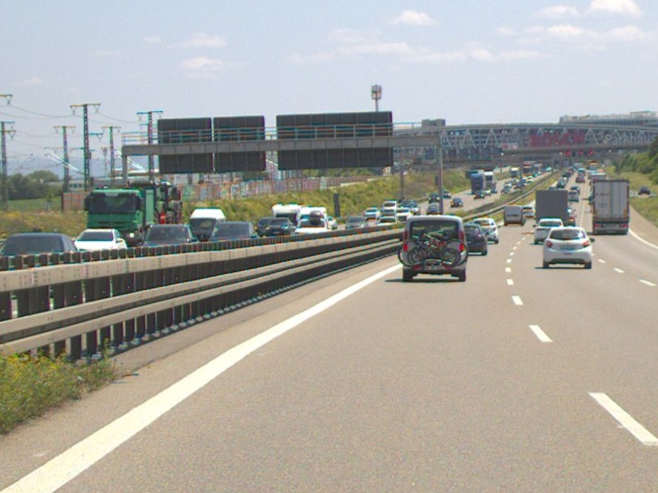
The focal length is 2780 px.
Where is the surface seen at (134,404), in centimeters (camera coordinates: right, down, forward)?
(-167, 134, 2383)

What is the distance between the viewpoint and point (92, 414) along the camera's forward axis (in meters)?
22.6

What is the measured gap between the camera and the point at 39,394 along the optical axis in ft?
70.1

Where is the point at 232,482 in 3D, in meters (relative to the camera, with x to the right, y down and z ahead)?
(-0.58, 1.41, 16.80)

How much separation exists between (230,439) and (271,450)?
81cm

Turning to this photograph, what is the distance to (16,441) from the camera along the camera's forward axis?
19.6 m

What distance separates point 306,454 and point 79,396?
4879 millimetres

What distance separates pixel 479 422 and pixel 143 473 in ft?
17.6

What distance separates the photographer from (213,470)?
57.4 feet

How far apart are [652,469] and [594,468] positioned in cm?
39

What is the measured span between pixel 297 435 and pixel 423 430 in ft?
3.36

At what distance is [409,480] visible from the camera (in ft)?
55.7

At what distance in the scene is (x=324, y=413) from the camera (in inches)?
908

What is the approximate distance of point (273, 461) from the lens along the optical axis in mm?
18266

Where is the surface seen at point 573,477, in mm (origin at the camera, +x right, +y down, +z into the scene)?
(1520, 1428, 17229)

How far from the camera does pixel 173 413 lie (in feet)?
74.4

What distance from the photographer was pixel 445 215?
75.2 m

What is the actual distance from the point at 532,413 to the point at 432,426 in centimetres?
192
